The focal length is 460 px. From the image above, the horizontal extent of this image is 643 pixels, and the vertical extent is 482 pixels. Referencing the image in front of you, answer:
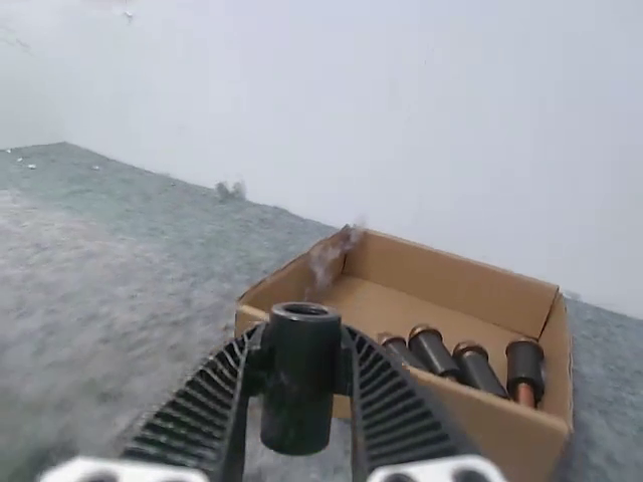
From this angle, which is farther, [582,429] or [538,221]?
[538,221]

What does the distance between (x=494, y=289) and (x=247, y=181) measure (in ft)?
0.965

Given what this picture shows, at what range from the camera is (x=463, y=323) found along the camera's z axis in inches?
12.84

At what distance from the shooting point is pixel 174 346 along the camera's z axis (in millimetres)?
248

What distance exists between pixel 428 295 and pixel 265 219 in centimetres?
17.9

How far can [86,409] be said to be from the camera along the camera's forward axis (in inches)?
7.90

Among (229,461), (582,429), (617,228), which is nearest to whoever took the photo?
(229,461)

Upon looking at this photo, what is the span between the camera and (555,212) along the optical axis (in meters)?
0.393

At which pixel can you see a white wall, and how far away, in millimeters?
(403, 99), 413 millimeters

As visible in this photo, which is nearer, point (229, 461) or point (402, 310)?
point (229, 461)

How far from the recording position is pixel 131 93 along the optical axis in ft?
1.771

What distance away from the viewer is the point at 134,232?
382 mm

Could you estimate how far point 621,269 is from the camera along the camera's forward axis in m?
0.386

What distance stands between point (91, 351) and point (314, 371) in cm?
16.9

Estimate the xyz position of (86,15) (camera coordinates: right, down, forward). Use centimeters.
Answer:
(-26.6, -25.7, 52.9)

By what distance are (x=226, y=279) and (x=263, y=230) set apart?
0.348ft

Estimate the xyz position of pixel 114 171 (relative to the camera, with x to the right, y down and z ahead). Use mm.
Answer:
(-229, -75, 518)

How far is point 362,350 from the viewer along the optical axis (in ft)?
0.356
